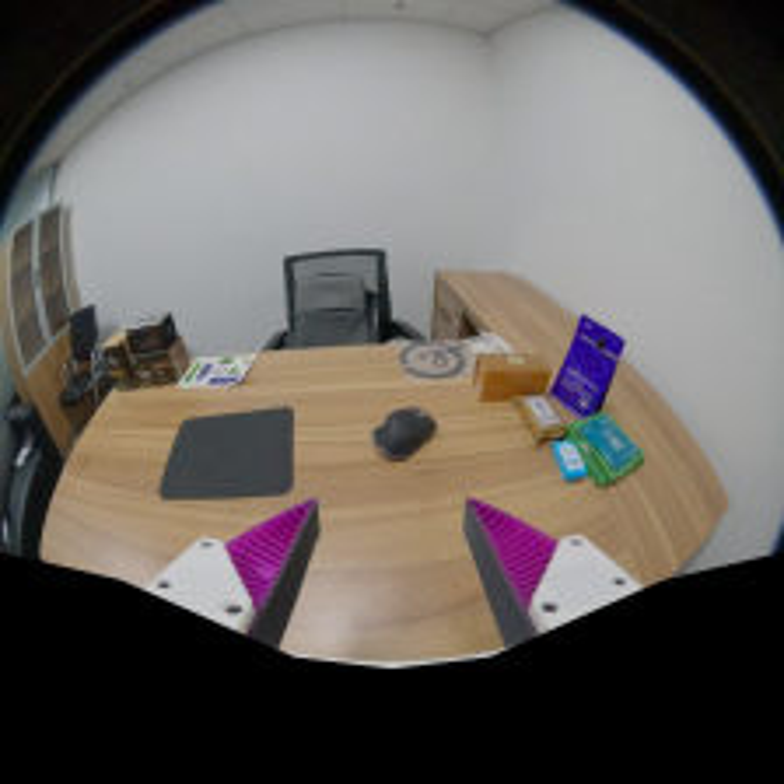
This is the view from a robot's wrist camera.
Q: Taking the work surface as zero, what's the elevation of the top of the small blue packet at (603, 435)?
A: Approx. 3.5 cm
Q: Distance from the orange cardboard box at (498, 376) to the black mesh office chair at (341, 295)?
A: Approx. 72.5 cm
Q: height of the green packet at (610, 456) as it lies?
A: Approx. 3.5 cm
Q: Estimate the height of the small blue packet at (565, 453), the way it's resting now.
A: Approx. 2.3 cm
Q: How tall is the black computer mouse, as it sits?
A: Approx. 4.5 cm
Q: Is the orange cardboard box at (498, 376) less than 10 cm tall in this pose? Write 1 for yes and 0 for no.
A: 1
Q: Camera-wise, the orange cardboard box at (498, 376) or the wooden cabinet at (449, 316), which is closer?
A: The orange cardboard box
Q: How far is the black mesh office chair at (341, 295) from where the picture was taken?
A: Approx. 108.7 cm
